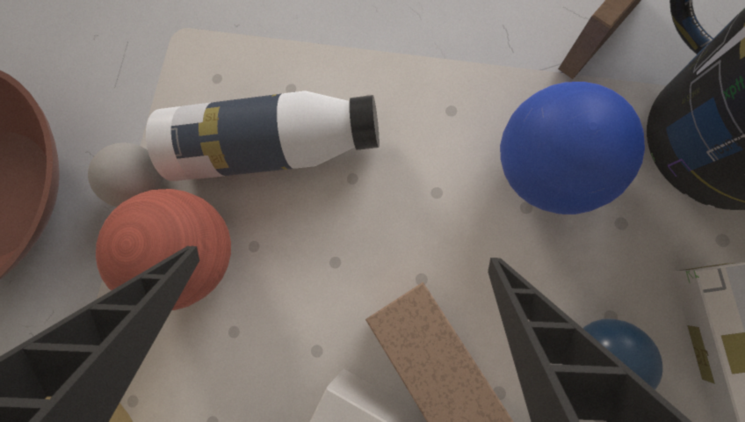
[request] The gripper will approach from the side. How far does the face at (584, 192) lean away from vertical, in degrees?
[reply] 38°
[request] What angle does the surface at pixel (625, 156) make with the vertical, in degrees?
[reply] 54°
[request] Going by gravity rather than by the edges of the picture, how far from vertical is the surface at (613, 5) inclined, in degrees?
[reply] 90°
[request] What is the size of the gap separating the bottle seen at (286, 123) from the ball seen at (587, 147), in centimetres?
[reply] 6.6 cm
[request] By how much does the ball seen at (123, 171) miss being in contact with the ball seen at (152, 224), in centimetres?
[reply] 0.9 cm
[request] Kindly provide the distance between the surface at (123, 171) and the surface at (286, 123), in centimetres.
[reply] 10.0 cm
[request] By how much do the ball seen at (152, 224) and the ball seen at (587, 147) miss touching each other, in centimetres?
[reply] 15.4 cm
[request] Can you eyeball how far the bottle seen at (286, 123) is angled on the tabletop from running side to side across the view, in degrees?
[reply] 4°
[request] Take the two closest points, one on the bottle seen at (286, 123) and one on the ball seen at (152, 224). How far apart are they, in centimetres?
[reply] 1.1 cm
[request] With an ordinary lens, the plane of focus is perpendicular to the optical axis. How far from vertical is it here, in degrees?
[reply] 78°
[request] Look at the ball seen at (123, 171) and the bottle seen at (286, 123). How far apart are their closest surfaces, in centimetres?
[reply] 0.8 cm
